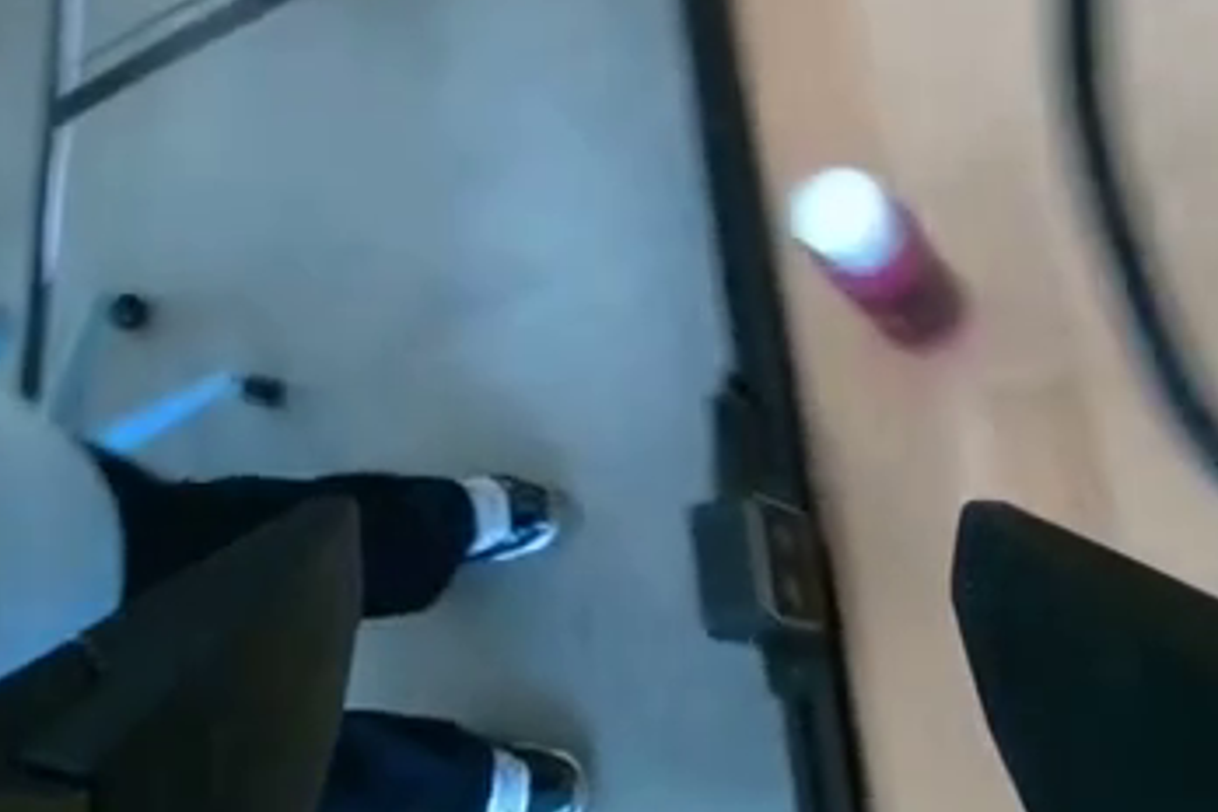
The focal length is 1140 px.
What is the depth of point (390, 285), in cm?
172.6
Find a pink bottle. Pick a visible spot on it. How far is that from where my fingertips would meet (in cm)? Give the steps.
Where the fingertips would meet: at (672, 550), depth: about 10.9 cm
Pink bottle: at (859, 229), depth: about 34.1 cm
Ahead = object depth - fingertip depth = 34.1 - 10.9 = 23.2 cm
Right of the fingertips: about 7.9 cm
Down from the fingertips: about -5.7 cm
Total distance = sqrt(ahead^2 + right^2 + down^2) = sqrt(23.2^2 + 7.9^2 + (-5.7)^2) = 25.2 cm
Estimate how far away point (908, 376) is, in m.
0.42
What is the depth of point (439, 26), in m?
1.83
